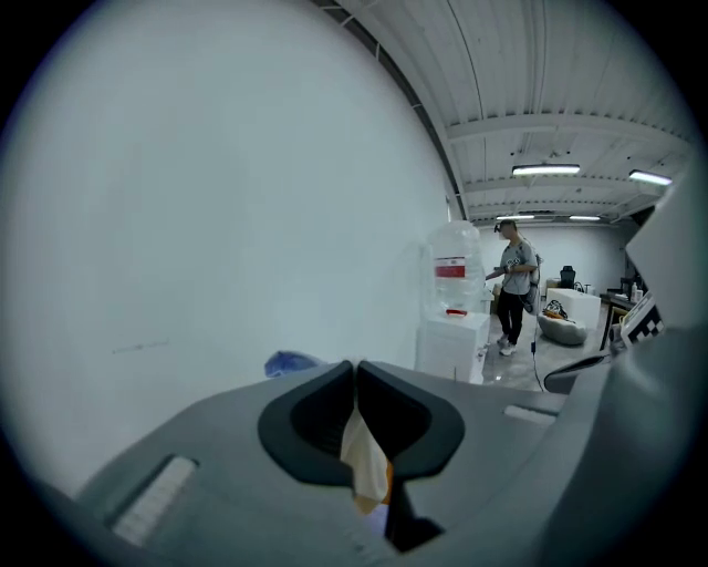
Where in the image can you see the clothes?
[365,471]

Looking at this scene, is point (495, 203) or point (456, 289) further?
point (495, 203)

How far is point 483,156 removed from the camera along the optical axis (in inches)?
71.19

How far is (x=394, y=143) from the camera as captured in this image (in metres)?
0.73

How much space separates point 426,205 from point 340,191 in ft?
3.10

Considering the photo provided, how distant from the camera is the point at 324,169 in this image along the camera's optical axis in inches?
15.17

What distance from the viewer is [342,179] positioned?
43.5 centimetres

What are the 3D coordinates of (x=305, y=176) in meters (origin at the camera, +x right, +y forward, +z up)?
(-0.100, 0.344, 0.237)

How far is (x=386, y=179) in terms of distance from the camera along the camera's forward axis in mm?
635

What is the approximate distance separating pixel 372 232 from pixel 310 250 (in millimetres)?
268

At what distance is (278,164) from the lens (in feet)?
0.95

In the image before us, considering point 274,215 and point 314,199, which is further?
point 314,199

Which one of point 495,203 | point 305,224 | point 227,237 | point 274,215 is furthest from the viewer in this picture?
point 495,203

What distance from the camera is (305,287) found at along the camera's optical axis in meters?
0.35

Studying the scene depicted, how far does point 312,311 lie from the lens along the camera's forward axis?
1.205 ft

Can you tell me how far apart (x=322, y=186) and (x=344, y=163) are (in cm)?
13.9

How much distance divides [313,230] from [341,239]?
0.299 ft

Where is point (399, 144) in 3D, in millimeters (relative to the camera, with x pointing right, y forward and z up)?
(295, 788, 780)
